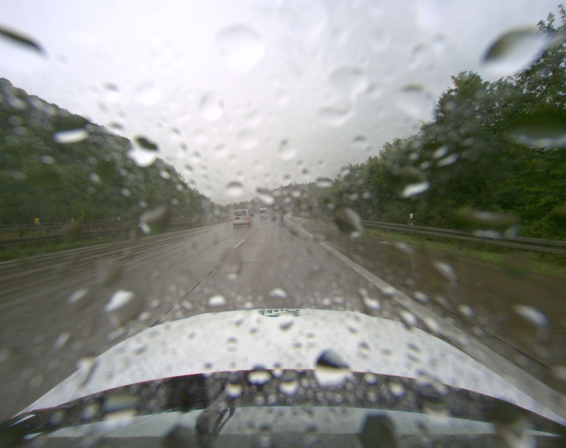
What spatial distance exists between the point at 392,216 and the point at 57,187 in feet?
168

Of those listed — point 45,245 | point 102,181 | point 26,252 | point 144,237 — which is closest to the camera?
point 26,252

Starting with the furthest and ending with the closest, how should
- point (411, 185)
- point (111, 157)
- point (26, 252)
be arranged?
point (111, 157), point (411, 185), point (26, 252)

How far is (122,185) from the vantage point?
197 feet

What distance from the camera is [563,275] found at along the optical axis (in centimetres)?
571

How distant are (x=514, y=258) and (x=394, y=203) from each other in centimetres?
1768

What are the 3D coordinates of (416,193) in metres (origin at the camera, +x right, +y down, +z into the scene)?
(9.75, -2.24, 19.44)

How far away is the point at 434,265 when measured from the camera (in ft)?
24.1

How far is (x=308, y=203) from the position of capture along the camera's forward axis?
79.4 m

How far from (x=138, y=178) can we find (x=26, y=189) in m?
33.5

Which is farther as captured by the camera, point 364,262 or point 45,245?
point 45,245

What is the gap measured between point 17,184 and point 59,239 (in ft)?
129

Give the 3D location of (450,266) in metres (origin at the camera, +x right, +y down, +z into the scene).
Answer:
(4.43, 1.08, 7.16)

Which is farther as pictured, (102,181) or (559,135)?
(102,181)

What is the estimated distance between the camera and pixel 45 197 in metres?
40.2

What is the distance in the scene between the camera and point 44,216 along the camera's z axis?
123ft

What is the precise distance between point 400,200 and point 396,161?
417 centimetres

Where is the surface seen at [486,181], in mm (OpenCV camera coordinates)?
(13747, -2863, 18096)

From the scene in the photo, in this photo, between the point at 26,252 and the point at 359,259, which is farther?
the point at 26,252

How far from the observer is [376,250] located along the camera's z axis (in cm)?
1024

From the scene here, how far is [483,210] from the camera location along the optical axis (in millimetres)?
14837

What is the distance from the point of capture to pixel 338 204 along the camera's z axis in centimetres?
4594

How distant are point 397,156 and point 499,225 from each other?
1103cm
